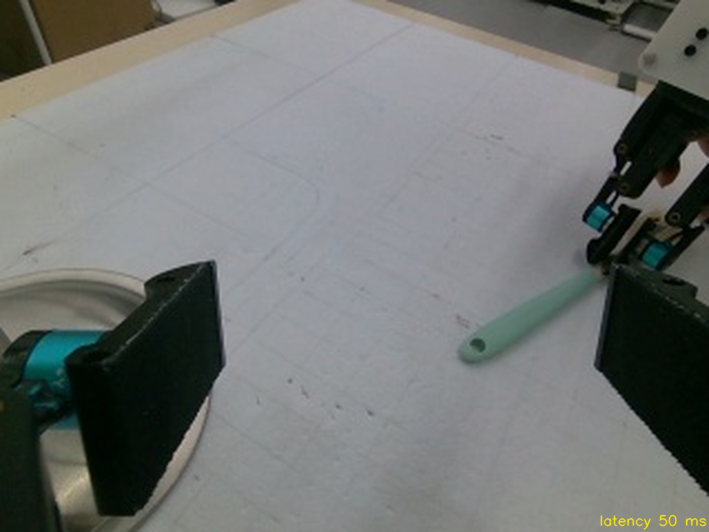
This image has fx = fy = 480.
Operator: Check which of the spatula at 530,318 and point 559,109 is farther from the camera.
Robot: point 559,109
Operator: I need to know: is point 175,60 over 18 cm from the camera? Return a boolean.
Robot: True
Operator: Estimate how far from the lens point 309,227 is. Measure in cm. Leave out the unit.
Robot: 29
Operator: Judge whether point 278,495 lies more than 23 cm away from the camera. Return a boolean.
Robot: False
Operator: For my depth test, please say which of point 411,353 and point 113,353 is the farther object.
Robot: point 411,353
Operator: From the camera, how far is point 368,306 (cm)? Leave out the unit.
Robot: 25
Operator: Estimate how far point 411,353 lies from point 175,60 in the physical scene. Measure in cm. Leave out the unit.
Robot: 35
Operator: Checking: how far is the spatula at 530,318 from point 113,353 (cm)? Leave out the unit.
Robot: 23
